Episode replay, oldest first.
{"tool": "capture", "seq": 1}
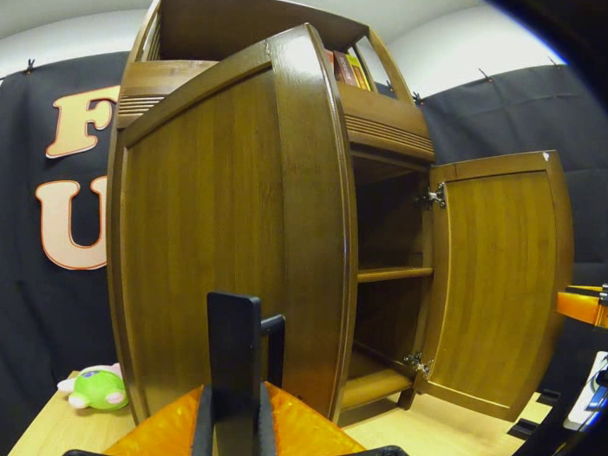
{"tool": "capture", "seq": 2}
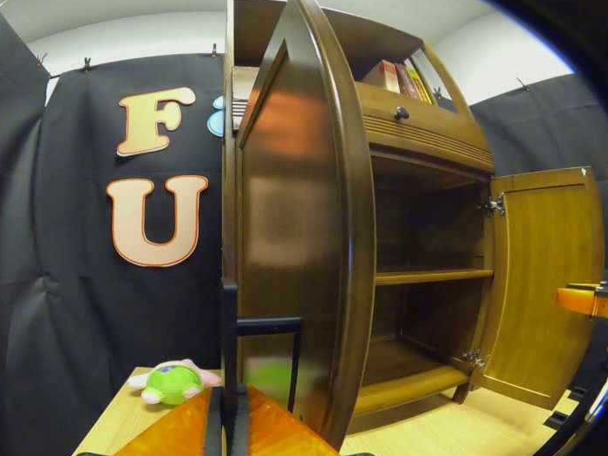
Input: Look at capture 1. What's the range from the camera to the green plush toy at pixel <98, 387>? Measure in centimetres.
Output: 36 cm
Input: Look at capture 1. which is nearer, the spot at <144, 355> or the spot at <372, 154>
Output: the spot at <144, 355>
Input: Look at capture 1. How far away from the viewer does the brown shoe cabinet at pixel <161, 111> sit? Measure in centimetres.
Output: 24 cm
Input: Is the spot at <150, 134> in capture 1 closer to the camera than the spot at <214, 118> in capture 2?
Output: yes
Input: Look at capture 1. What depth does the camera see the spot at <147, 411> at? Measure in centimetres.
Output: 24 cm
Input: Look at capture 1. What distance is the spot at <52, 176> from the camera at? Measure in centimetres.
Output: 55 cm
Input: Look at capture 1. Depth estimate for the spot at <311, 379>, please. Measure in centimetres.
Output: 13 cm
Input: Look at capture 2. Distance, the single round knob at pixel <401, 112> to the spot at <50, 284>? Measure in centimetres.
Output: 102 cm
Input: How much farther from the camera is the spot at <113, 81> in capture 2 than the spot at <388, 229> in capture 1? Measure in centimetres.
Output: 13 cm
